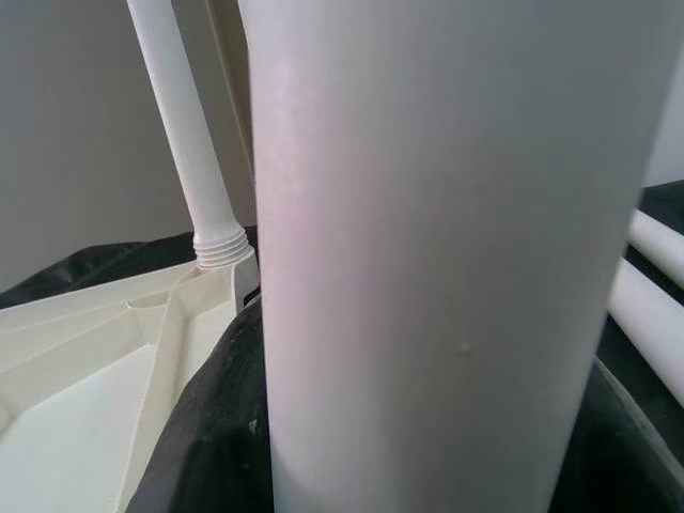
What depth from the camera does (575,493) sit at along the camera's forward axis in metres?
0.060

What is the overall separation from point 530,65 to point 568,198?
0.015 metres

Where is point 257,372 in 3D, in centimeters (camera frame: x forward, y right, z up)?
(6.4, -1.3, -1.8)

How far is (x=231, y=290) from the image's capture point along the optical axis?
339 mm

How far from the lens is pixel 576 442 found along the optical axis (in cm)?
6.1

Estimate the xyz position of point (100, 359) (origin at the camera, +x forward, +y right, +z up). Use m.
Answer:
(0.351, -0.197, -0.089)

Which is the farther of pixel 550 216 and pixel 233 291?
pixel 233 291

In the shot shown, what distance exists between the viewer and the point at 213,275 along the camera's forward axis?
35.5cm

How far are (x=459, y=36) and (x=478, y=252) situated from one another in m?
0.023

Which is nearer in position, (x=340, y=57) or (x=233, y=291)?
(x=340, y=57)

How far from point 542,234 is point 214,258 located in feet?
1.073

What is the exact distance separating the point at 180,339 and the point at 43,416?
10.6 centimetres

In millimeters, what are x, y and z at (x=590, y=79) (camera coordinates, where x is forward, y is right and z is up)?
(45, 26, 18)

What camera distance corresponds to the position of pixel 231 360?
6.6 cm

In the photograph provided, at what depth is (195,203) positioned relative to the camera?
0.350 metres

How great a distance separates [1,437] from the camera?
0.299 m

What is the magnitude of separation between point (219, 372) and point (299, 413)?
16mm

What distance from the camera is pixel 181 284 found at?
35.2cm

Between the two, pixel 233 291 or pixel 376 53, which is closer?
pixel 376 53

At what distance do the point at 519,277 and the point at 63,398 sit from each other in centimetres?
37.0

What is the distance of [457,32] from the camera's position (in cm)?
4.3
